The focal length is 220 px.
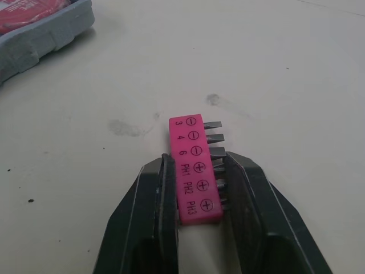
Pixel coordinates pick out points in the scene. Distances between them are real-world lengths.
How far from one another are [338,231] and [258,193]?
0.145 feet

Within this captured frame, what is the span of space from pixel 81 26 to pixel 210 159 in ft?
0.410

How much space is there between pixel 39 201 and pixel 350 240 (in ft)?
0.398

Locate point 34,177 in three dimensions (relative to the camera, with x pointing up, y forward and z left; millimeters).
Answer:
(-16, 98, 66)

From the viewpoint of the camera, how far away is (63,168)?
100 millimetres

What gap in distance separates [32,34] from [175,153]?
11.0 cm

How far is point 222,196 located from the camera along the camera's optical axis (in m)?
0.092

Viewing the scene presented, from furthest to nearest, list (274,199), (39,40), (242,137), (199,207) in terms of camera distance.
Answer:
(39,40) > (242,137) > (199,207) > (274,199)

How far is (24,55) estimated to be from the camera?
12.8 centimetres

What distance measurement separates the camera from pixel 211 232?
8.6cm

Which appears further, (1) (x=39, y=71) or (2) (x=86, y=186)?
(1) (x=39, y=71)

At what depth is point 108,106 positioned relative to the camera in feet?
0.402

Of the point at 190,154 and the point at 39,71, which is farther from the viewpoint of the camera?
the point at 39,71

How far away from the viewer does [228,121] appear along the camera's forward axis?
11.6cm

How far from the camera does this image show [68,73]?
139mm

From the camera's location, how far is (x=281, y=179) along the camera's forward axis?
9.6cm

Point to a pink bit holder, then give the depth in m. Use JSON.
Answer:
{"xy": [193, 137], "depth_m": 0.098}

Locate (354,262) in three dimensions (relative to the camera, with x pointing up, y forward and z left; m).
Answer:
(-0.042, 0.077, -0.059)
